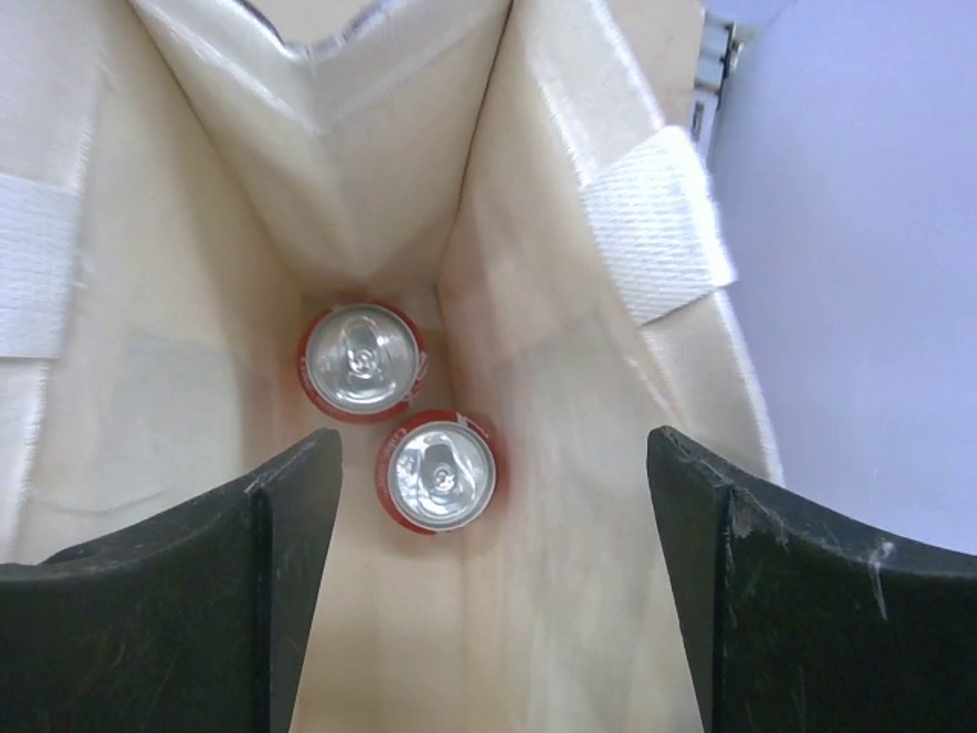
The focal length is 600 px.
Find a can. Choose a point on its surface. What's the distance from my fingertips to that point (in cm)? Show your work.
Where the fingertips would meet: at (494, 438), depth ≈ 15.0 cm
Can: at (361, 351), depth ≈ 30.0 cm
Forward = object depth - fingertip depth = 30.0 - 15.0 = 15.0 cm
Right of the fingertips ≈ -6.8 cm
Down from the fingertips ≈ -2.7 cm
Total distance = √(forward² + right² + down²) = √(15.0² + (-6.8)² + (-2.7)²) = 16.7 cm
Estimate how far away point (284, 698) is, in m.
0.11
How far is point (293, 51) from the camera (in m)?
0.14
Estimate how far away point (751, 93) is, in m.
0.49
